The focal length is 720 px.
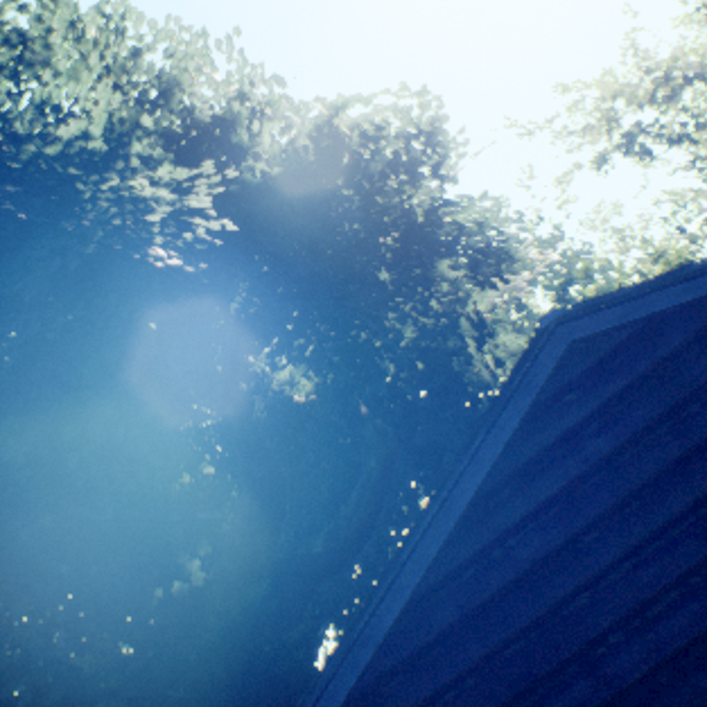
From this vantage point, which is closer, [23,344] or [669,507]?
[669,507]

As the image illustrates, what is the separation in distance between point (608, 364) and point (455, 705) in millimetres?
2628

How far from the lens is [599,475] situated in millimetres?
5624

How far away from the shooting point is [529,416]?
588cm

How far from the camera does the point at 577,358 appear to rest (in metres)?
5.90

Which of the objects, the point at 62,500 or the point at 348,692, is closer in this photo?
the point at 348,692

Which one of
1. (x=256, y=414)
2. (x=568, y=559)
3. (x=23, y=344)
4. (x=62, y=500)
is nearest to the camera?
(x=568, y=559)

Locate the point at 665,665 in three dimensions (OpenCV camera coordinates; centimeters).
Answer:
(188, 187, 520)

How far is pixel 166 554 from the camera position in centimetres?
2013

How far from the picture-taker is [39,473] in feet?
62.2

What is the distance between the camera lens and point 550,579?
553 cm

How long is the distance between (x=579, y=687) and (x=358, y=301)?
514 inches

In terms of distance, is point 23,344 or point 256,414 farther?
point 256,414

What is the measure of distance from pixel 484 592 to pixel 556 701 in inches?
28.9

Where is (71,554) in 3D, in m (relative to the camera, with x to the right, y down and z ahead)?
(-6.85, 4.69, 17.48)

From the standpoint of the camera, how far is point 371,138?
1985 centimetres

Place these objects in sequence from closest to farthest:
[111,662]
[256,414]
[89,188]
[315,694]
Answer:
1. [315,694]
2. [89,188]
3. [111,662]
4. [256,414]

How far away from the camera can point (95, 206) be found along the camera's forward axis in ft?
37.3

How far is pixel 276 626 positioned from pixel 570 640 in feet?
53.0

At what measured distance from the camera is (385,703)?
5.63 m

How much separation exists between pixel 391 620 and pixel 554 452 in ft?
5.54

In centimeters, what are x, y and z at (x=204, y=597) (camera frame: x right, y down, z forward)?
(-437, 667, 2131)

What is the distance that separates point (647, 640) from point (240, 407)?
14.0m
